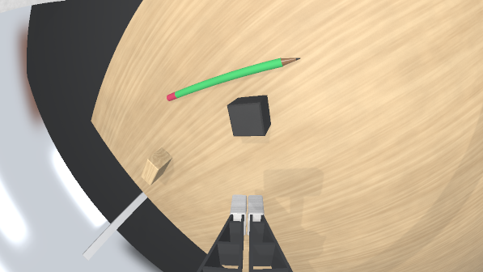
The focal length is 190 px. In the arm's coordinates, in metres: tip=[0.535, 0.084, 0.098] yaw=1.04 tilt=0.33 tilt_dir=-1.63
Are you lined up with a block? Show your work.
Block: at (249, 116)
Spot straight below the gripper: (269, 154)
Offset right in the image ≈ -0.013 m
Offset up in the image ≈ 0.050 m
Image right, in the arm's axes = (cos(yaw), sin(yaw)) = (cos(1.04), sin(1.04)) = (0.506, 0.862)
Image up, in the arm's axes = (-sin(yaw), cos(yaw)) = (-0.862, 0.506)
Move = offset right * image right + offset up * image up = -0.013 * (0.506, 0.862) + 0.050 * (-0.862, 0.506) = (-0.050, 0.014) m
New position = tip + move = (0.535, 0.084) + (-0.050, 0.014) = (0.485, 0.098) m
Distance to move = sqrt((-0.050)^2 + 0.014^2) = 0.052 m
Lined up (within 0.02 m)? 0.052 >= 0.02, so no
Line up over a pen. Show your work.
Pen: at (232, 76)
Spot straight below the gripper: (269, 154)
Offset right in the image ≈ -0.036 m
Offset up in the image ≈ 0.079 m
Image right, in the arm's axes = (cos(yaw), sin(yaw)) = (cos(1.04), sin(1.04)) = (0.506, 0.862)
Image up, in the arm's axes = (-sin(yaw), cos(yaw)) = (-0.862, 0.506)
Move = offset right * image right + offset up * image up = -0.036 * (0.506, 0.862) + 0.079 * (-0.862, 0.506) = (-0.086, 0.009) m
New position = tip + move = (0.535, 0.084) + (-0.086, 0.009) = (0.449, 0.093) m
Distance to move = sqrt((-0.086)^2 + 0.009^2) = 0.086 m
Lined up before moving (within 0.02 m)? 0.086 >= 0.02, so no
